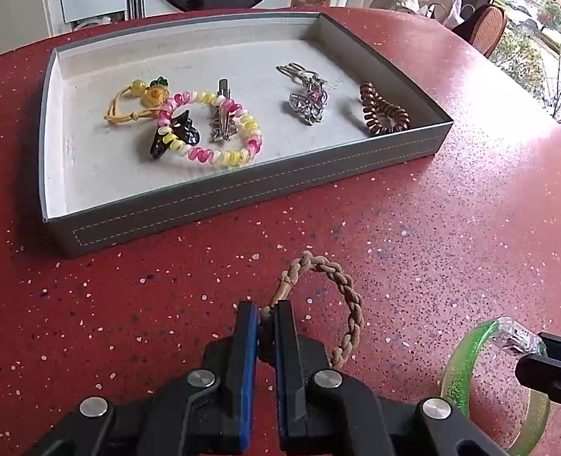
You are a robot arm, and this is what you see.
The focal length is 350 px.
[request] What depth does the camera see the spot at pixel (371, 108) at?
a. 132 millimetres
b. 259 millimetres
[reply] b
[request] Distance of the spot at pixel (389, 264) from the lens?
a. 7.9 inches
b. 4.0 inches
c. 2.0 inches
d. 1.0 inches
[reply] a
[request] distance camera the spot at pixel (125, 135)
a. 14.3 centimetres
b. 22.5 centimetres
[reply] b
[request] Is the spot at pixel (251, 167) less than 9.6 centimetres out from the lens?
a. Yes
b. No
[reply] b
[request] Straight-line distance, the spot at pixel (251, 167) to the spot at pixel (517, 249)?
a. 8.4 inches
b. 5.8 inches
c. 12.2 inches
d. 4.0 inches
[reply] a
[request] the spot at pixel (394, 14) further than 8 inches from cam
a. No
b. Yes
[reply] b
